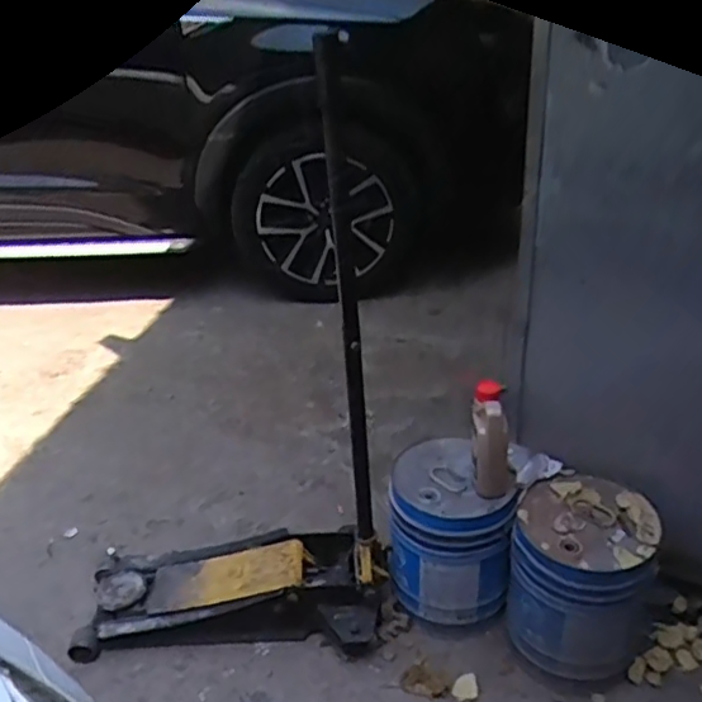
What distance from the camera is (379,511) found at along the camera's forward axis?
188.1 cm

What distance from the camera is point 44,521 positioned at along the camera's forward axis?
206.7cm

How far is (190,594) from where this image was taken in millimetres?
1672

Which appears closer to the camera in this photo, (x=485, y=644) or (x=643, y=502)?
(x=643, y=502)

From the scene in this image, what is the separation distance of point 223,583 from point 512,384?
78.8 centimetres

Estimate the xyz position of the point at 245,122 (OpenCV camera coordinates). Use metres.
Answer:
(-0.390, -0.842, 2.728)

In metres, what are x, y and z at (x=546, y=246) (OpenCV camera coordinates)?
(0.353, -0.188, 1.334)

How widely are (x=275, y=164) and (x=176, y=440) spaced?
3.725 ft

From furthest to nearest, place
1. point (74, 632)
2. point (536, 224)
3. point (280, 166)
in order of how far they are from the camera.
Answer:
point (280, 166) → point (74, 632) → point (536, 224)

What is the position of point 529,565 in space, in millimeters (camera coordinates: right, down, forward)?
(357, 431, 1486)

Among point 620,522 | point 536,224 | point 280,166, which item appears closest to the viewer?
point 536,224

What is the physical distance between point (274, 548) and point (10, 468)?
1.076m

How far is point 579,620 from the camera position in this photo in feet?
4.791

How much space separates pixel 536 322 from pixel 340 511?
88.3cm

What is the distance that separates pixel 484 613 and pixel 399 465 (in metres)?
0.382

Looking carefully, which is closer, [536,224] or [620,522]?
[536,224]

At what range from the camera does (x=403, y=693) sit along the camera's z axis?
158.9 cm

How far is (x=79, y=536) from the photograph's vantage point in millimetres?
2009

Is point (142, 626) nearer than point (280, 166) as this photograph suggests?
Yes

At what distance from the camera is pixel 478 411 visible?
1515 mm

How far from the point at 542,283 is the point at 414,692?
2.993 feet

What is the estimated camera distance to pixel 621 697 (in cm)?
157.3

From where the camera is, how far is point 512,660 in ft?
5.574
